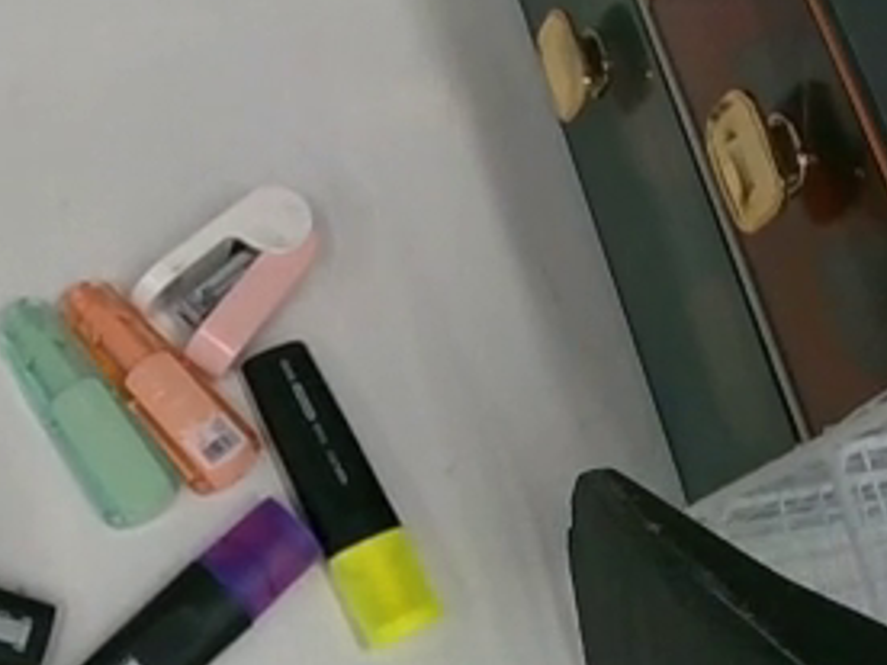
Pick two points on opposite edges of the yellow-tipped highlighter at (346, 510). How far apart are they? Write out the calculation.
Physical span ~ 10.5 cm
Endpoints: (270, 347), (406, 638)
Span in the image = sqrt((406 - 270)**2 + (638 - 347)**2) = 321 px
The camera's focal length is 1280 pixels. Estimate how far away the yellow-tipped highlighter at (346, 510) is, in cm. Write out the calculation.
Distance = focal length * physical span / span in the image = 1280 * 10.5 / 321 = 41.9 cm
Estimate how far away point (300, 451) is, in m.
0.414
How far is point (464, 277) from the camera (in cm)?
46.1
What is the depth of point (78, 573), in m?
0.400
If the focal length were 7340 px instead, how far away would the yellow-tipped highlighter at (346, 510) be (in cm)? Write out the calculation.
Distance = focal length * physical span / span in the image = 7340 * 10.5 / 321 = 240.1 cm
